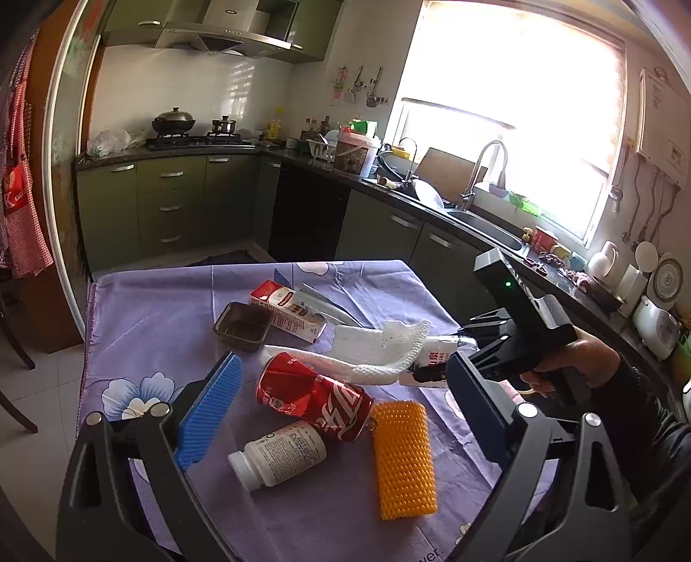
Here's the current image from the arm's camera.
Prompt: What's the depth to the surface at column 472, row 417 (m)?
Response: 0.083

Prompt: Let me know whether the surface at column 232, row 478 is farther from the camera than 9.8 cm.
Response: yes

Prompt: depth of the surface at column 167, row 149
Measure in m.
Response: 1.181

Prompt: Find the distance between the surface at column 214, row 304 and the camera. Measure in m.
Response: 0.377

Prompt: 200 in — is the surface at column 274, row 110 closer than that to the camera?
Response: yes

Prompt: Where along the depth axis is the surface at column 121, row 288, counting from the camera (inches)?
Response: 12.5

